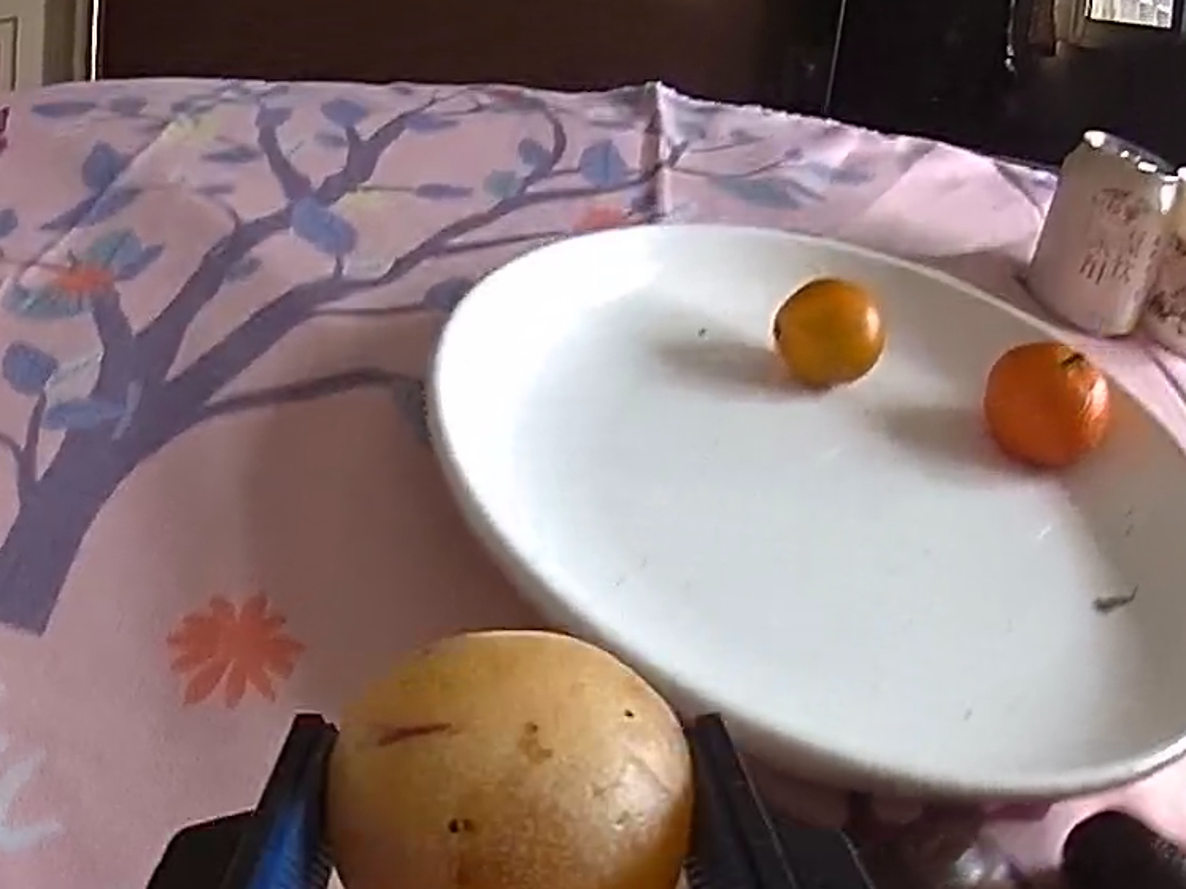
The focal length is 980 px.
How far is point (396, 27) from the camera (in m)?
1.03
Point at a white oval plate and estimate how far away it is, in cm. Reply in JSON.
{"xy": [893, 607], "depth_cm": 25.0}
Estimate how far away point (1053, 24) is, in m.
0.98
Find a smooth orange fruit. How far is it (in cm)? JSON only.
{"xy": [1042, 392], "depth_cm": 29.1}
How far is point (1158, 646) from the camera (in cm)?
23.3
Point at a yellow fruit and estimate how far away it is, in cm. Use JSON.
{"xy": [513, 778], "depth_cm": 9.8}
